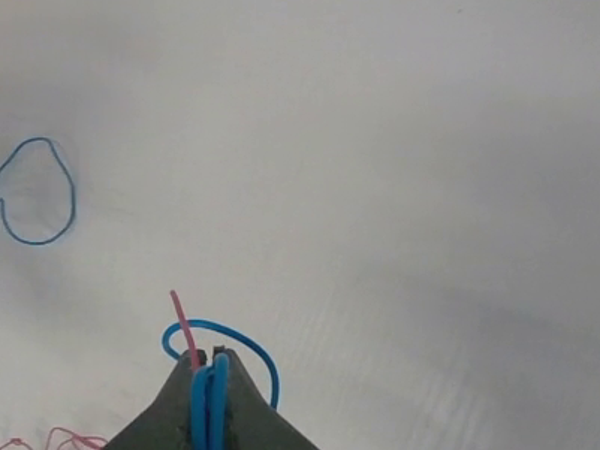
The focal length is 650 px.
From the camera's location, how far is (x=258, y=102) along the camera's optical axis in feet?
1.128

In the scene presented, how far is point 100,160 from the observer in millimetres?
386

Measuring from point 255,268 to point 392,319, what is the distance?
76mm

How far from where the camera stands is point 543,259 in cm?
27.2

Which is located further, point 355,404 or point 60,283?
point 60,283

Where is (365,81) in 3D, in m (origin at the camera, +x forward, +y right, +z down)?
(0.319, 0.029, -0.068)

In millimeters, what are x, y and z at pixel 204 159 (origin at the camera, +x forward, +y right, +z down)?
(353, -54, -36)

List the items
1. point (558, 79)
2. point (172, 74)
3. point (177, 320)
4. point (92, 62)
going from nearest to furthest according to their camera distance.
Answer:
point (558, 79)
point (177, 320)
point (172, 74)
point (92, 62)

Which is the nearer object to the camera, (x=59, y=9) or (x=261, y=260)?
(x=261, y=260)

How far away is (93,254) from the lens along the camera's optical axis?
376 mm

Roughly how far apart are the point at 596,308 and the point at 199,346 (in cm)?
18.3

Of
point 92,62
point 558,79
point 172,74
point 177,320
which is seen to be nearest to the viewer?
point 558,79

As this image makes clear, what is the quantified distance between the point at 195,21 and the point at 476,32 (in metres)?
0.157

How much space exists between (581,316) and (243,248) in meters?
0.157

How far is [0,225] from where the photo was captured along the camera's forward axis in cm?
41.7

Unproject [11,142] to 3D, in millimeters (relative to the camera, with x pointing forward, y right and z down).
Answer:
(424, -199, -57)

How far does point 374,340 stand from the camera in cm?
29.4

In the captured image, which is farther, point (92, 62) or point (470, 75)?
point (92, 62)

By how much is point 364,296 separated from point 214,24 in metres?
0.177

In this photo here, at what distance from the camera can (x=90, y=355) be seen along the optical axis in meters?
0.365

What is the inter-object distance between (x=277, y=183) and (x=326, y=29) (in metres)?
0.080

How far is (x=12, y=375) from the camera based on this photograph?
0.391 metres

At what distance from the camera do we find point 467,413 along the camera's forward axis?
27.2 centimetres
